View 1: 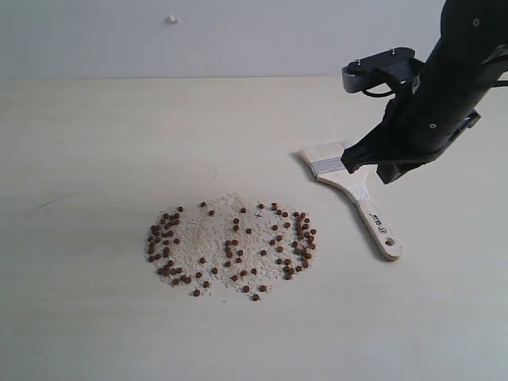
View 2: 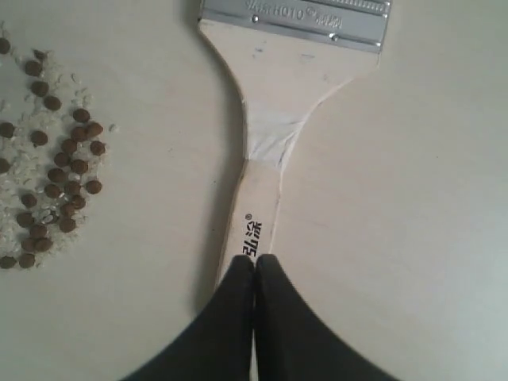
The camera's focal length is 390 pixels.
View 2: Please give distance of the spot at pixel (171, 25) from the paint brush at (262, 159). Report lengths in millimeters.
around 87 mm
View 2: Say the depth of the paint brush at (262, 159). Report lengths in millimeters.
around 205 mm
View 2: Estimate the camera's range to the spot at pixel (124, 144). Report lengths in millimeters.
around 214 mm
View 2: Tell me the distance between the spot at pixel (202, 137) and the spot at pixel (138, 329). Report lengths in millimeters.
around 115 mm
